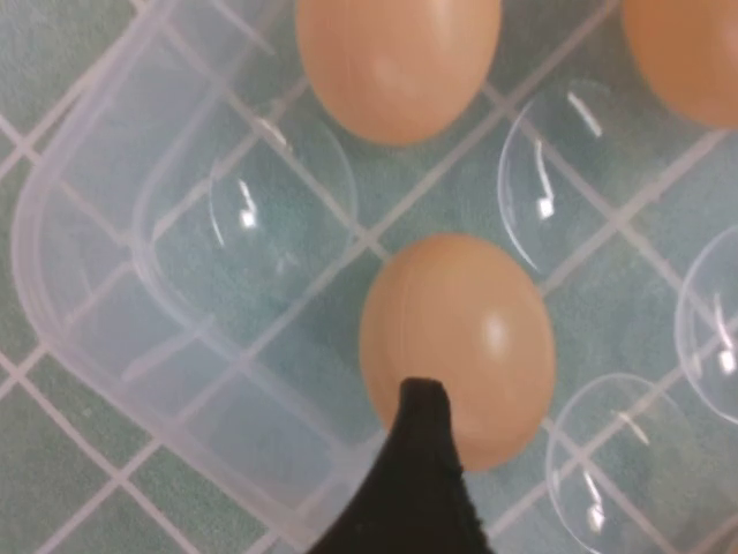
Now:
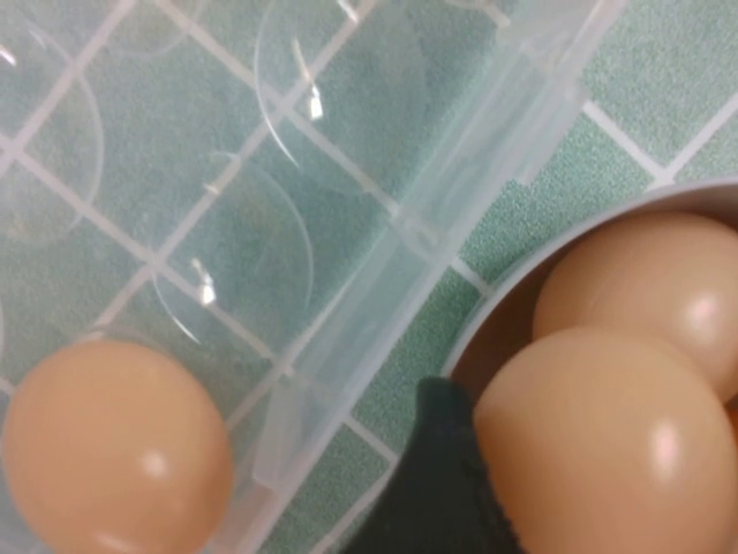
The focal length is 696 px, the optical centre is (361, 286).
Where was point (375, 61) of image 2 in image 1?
out of view
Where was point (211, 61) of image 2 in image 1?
out of view
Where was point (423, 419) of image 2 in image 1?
on the gripper
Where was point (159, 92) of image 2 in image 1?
out of view
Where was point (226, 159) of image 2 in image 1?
out of view
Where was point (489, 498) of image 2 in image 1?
on the gripper
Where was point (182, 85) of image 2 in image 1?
out of view
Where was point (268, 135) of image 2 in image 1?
out of view
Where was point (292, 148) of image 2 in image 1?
out of view
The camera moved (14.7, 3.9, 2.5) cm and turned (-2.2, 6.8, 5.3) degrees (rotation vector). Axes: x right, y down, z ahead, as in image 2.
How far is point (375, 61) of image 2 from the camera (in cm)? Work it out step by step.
Same point in image 1: out of view, so can't triangulate
Depth by eye ≈ 14.6 cm
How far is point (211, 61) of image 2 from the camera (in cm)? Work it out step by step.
Same point in image 1: out of view, so can't triangulate
Depth by eye ≈ 14.5 cm
